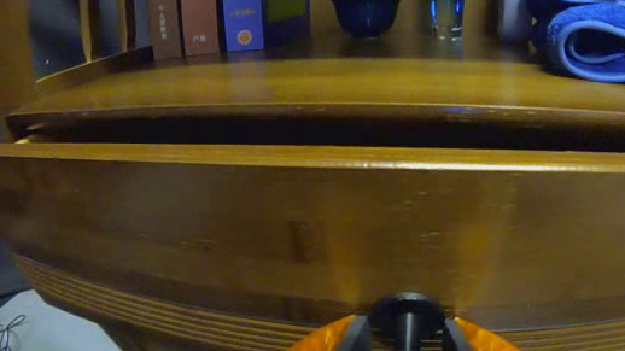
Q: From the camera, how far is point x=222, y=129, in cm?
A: Roughly 16.1 cm.
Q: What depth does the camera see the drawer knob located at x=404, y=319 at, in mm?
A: Maybe 129 mm.
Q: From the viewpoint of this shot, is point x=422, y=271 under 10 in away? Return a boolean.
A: true
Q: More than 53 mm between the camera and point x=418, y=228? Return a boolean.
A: true
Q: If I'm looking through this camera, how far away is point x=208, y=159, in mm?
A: That's 124 mm.
